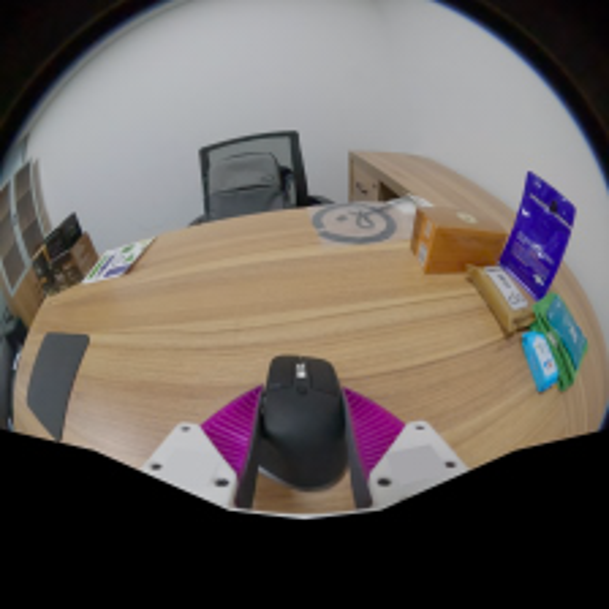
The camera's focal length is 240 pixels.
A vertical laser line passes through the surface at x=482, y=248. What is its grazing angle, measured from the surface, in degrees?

3

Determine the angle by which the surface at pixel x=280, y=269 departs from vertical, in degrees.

90

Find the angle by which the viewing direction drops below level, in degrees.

46

